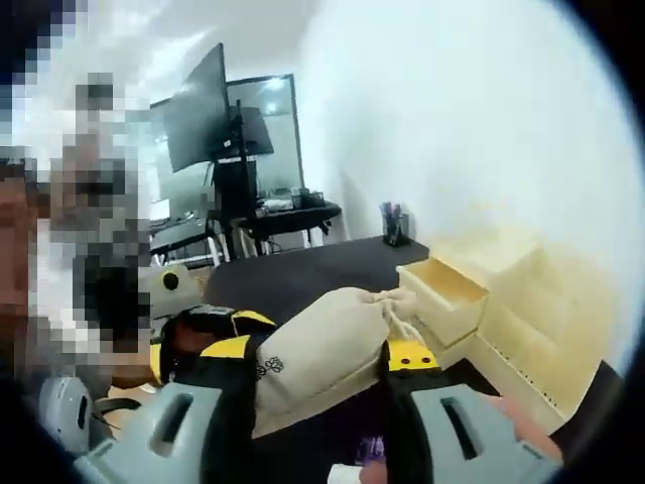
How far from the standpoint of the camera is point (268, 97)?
2.157 meters

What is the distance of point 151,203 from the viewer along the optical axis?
1889mm

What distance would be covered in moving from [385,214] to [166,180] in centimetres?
274.3

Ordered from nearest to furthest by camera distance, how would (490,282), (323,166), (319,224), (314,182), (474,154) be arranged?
1. (490,282)
2. (474,154)
3. (319,224)
4. (323,166)
5. (314,182)

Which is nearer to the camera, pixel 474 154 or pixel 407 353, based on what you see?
pixel 407 353

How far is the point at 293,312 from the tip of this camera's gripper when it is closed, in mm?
305

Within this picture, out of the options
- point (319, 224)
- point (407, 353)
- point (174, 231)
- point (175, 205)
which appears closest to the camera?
point (407, 353)

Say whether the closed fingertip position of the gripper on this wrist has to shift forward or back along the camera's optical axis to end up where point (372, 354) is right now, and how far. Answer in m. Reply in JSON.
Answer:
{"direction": "back", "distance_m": 0.038}

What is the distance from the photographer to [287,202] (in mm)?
1488

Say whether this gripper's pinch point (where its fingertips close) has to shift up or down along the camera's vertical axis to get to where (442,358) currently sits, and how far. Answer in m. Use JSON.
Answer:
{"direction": "down", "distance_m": 0.093}

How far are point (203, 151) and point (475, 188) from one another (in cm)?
82.6

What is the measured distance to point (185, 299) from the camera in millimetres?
224

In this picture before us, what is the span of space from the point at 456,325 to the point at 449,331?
0.033 feet

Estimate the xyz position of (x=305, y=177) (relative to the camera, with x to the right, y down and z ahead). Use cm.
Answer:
(-16.7, -74.6, 242.4)

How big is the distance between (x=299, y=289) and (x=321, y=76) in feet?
5.052

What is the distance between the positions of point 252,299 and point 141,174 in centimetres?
299.2

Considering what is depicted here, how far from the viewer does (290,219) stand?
1.363m

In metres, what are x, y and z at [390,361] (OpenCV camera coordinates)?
(0.030, 0.052, 0.078)

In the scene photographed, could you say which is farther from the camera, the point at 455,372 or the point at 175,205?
the point at 175,205

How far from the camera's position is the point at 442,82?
15.15 inches

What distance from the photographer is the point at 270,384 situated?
0.081 meters

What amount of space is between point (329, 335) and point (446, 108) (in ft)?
2.022

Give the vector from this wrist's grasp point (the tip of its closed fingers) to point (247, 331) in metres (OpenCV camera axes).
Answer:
(-0.097, 0.051, 0.099)

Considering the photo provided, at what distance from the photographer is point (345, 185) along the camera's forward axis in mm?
1295

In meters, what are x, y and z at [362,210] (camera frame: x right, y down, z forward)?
(0.226, -0.169, 1.125)

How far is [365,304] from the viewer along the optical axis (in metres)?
0.108

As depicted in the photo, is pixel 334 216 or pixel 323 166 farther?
pixel 323 166
